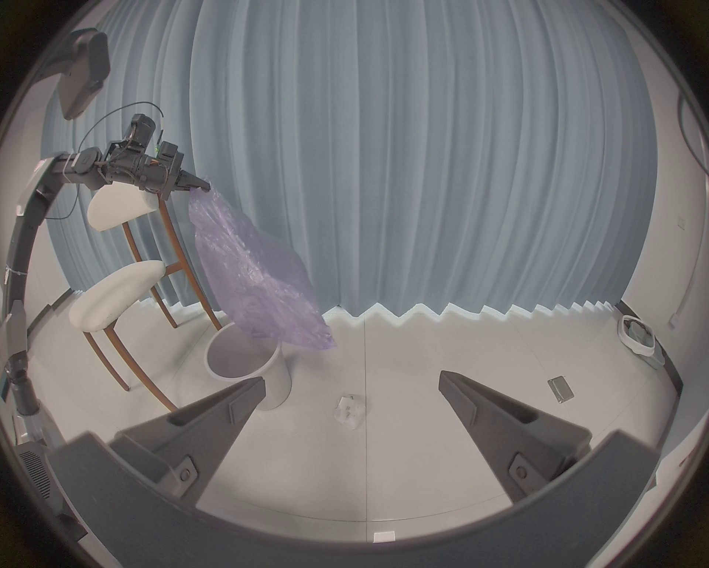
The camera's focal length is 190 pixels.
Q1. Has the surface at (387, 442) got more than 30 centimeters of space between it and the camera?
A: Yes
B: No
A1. A

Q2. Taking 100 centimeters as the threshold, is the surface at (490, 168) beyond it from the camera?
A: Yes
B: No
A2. B

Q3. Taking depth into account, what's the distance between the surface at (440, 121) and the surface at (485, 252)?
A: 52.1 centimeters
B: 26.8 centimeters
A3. A

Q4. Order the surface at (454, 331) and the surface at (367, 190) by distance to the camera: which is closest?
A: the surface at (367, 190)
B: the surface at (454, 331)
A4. A

